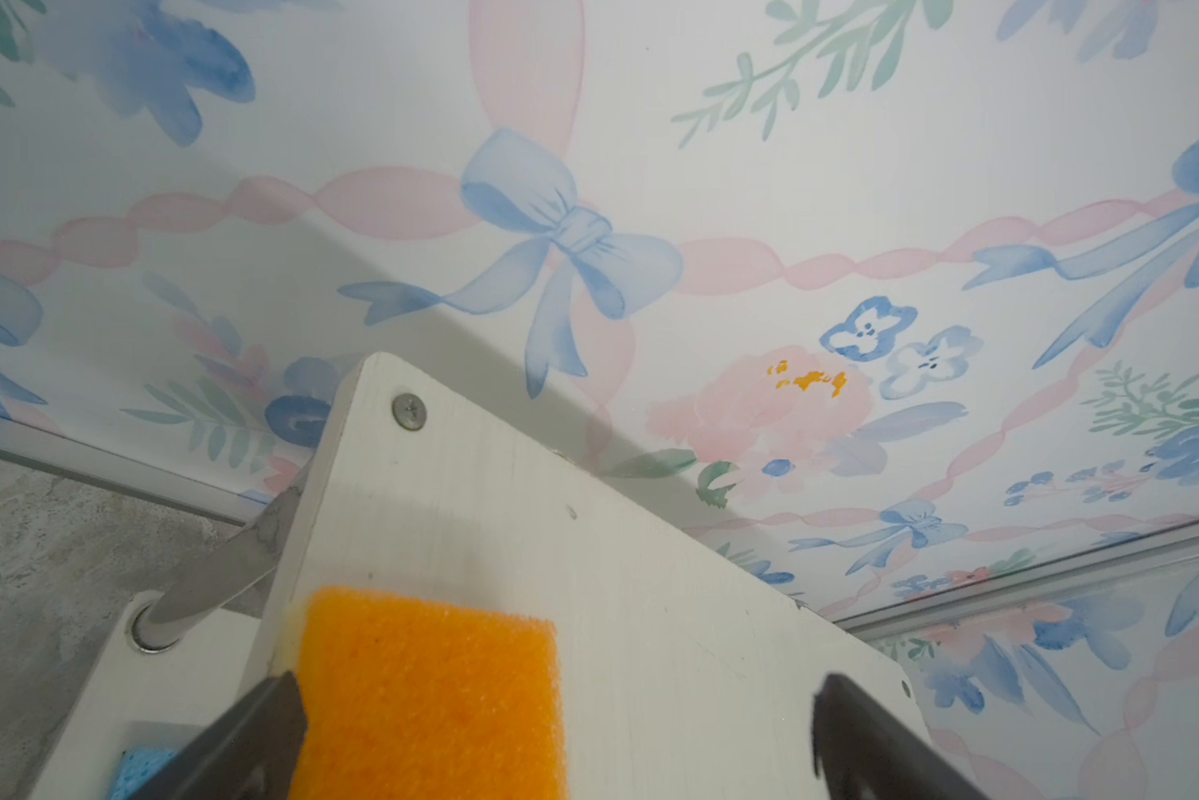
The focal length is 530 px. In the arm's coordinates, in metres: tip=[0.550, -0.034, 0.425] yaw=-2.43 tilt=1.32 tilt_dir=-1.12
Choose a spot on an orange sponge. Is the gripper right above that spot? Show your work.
Orange sponge: at (434, 726)
Spot straight below the gripper: (421, 750)
Gap right in the picture ≈ 0.003 m
Gap up in the picture ≈ 0.004 m
Picture right, in the arm's axes = (cos(yaw), sin(yaw)) = (cos(-2.43), sin(-2.43)) = (-0.757, -0.653)
Picture up, in the arm's axes = (-sin(yaw), cos(yaw)) = (0.653, -0.757)
Move = gap right * picture right + gap up * picture up = 0.003 * (-0.757, -0.653) + 0.004 * (0.653, -0.757) = (0.000, -0.005) m
Goal = tip + move = (0.550, -0.034) + (0.000, -0.005) = (0.550, -0.039) m
Distance to move = sqrt(0.000^2 + (-0.005)^2) = 0.005 m
Lined up (within 0.02 m)? 0.005 < 0.02, so yes
